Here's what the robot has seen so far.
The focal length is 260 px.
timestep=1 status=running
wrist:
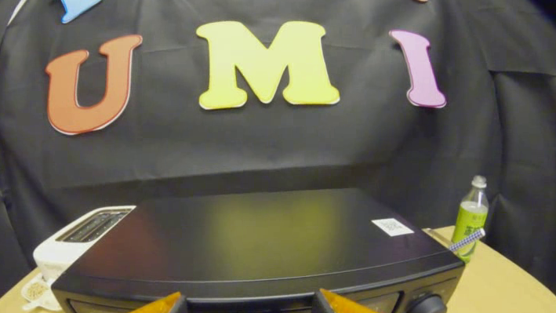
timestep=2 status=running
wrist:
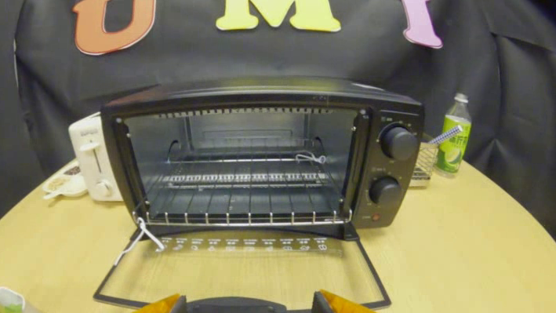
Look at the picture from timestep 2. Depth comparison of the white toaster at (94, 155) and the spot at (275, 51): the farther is the spot at (275, 51).
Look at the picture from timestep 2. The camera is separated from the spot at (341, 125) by 0.28 m.
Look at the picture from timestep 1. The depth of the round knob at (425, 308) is 0.13 m.
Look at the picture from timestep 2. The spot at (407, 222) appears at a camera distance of 0.33 m.
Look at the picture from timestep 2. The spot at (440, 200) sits 0.39 m from the camera.
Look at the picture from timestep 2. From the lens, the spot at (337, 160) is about 0.30 m away.
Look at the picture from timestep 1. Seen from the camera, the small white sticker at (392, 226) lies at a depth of 0.22 m.
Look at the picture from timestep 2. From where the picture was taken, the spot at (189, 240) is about 0.28 m away.
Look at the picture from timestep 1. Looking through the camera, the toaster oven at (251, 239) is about 0.20 m away.
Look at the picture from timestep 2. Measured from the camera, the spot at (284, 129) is 0.47 m away.
